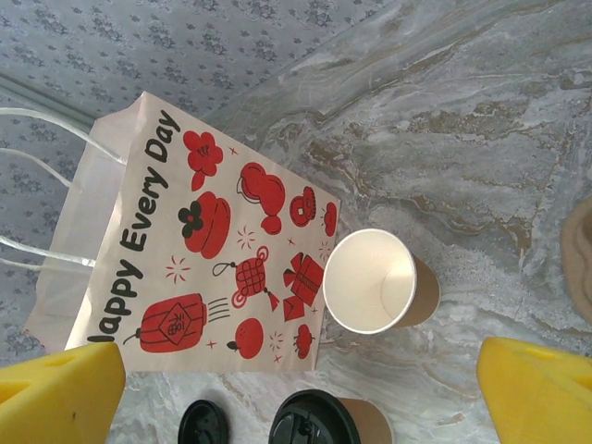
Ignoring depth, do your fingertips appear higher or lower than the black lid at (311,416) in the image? higher
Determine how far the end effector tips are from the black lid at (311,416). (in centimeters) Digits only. 21.8
